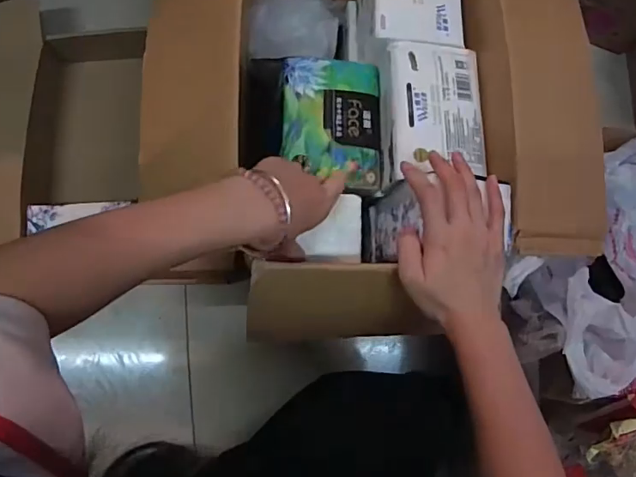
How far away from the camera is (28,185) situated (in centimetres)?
57.6

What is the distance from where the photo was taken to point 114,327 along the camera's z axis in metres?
0.637

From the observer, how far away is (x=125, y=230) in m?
0.301

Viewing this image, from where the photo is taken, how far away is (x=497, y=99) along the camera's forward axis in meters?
0.463

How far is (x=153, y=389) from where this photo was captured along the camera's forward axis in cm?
64.4

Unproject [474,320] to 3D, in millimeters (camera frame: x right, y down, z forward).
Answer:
(119, 61, 386)

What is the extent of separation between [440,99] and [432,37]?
66mm

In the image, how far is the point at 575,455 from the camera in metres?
0.549

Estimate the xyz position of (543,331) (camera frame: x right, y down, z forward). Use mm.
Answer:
(224, 89, 485)

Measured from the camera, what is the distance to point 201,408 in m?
0.648

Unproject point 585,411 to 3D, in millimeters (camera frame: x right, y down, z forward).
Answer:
(306, 192, 524)

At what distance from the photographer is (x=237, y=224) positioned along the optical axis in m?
0.340

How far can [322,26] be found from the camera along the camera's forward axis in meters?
0.587
